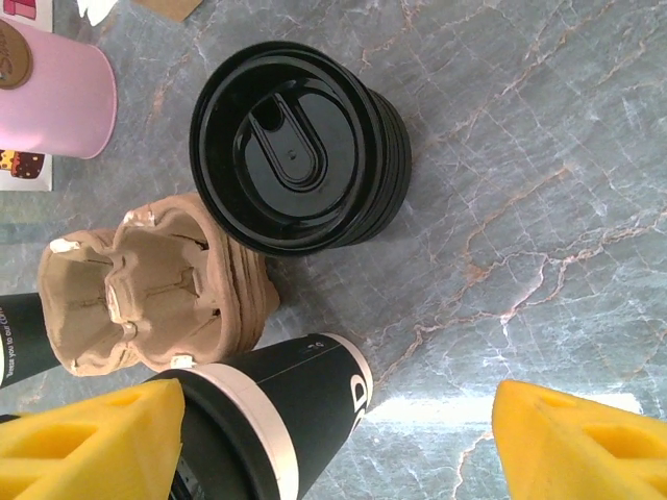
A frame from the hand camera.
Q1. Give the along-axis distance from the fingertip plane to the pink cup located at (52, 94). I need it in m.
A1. 0.274

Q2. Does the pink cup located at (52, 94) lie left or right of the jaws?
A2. left

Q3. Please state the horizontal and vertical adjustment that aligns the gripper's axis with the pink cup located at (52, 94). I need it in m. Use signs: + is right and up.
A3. -0.228, 0.041

